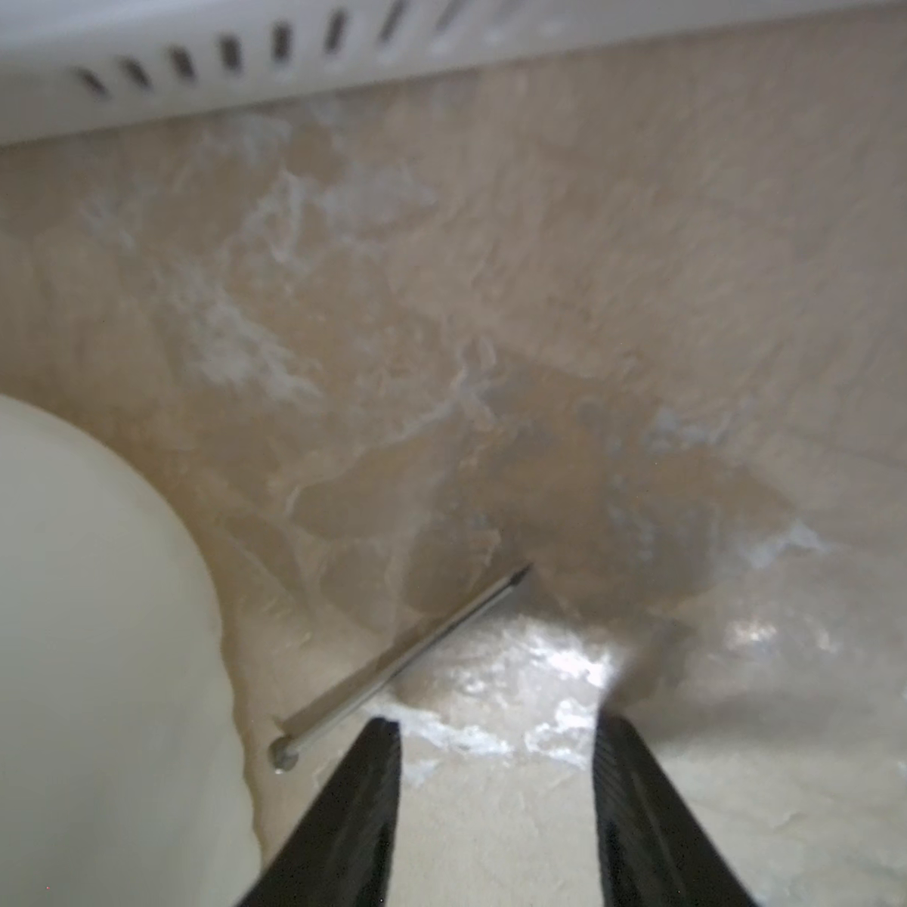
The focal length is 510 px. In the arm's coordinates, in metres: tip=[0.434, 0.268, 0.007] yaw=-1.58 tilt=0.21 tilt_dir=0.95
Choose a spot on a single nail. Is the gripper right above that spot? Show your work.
Single nail: pixel (399, 662)
Where the gripper would land: (504, 718)
Error right in the image ≈ -0.021 m
Error up in the image ≈ 0.009 m
Image right, in the arm's axes = (cos(yaw), sin(yaw)) = (cos(-1.58), sin(-1.58)) = (-0.009, -1.000)
Image up, in the arm's axes = (-sin(yaw), cos(yaw)) = (1.000, -0.009)
Move = error right · image right + error up · image up = -0.021 · (-0.009, -1.000) + 0.009 · (1.000, -0.009) = (0.009, 0.021) m
Target = tip + move = (0.434, 0.268) + (0.009, 0.021) = (0.443, 0.289) m
Distance to move = √(0.009² + 0.021²) = 0.023 m
Lined up (within 0.02 m)? 0.023 ≥ 0.02, so no
